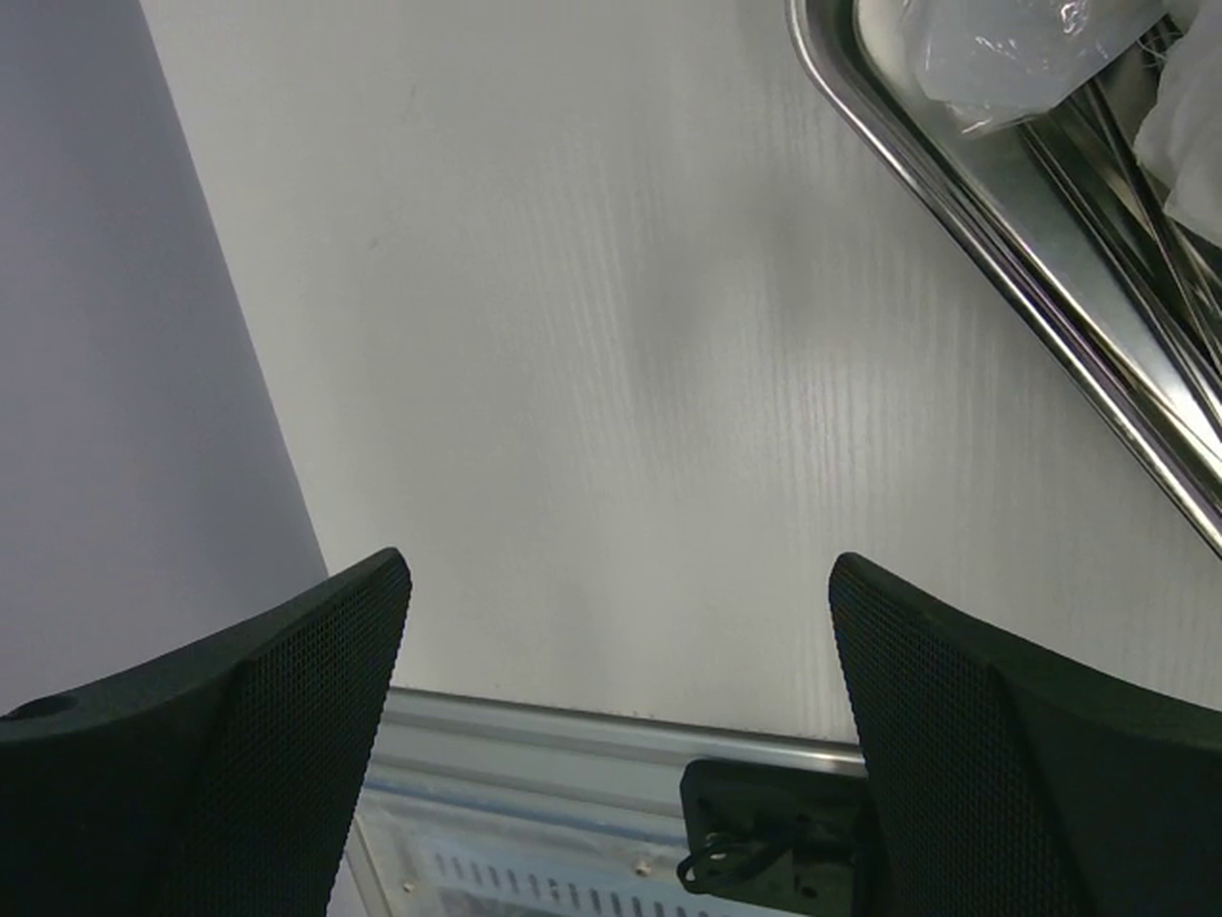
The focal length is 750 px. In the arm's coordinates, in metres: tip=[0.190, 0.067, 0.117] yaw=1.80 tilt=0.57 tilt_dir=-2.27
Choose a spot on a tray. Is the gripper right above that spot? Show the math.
Tray: pixel (1012, 287)
Spot straight below the gripper: (741, 401)
Gap right in the image ≈ 0.073 m
Gap up in the image ≈ 0.044 m
Image right, in the arm's axes = (cos(yaw), sin(yaw)) = (cos(1.80), sin(1.80)) = (-0.227, 0.974)
Image up, in the arm's axes = (-sin(yaw), cos(yaw)) = (-0.974, -0.227)
Move = gap right × image right + gap up × image up = 0.073 × (-0.227, 0.974) + 0.044 × (-0.974, -0.227) = (-0.059, 0.061) m
Target = tip + move = (0.190, 0.067) + (-0.059, 0.061) = (0.131, 0.128) m
Length of the move = √((-0.059)² + 0.061²) = 0.085 m
Lined up (within 0.02 m)? 0.085 ≥ 0.02, so no
